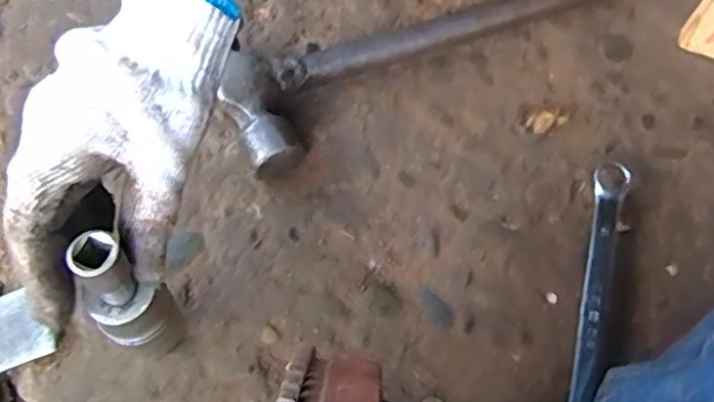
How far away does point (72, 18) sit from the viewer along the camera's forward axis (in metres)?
0.519

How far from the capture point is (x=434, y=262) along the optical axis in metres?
0.459

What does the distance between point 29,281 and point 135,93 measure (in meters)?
0.096

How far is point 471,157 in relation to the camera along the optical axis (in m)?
0.496

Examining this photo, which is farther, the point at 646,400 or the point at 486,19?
the point at 486,19

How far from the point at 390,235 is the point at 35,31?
319 mm

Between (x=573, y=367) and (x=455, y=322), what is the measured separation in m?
0.075

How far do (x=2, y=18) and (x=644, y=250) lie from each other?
0.512m

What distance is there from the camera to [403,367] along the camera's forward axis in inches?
16.60

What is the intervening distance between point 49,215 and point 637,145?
1.377ft

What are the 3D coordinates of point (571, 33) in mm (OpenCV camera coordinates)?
(176, -138, 562)

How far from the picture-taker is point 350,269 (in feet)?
1.465

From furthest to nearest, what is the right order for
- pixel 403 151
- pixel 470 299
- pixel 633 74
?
pixel 633 74, pixel 403 151, pixel 470 299

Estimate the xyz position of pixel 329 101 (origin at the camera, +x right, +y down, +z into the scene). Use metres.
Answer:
(-0.021, -0.075, 0.502)

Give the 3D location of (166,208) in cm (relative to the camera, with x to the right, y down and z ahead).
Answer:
(-8.7, 0.4, 30.3)

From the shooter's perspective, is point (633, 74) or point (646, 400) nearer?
point (646, 400)

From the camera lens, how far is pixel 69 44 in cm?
30.3

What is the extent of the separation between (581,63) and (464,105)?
0.360 ft

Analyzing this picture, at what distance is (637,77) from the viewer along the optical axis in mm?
545

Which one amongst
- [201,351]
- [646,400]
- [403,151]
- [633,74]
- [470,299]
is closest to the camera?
[646,400]

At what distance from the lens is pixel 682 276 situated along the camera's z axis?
18.59 inches

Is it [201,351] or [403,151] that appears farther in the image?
[403,151]

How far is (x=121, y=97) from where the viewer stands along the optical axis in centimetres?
27.8
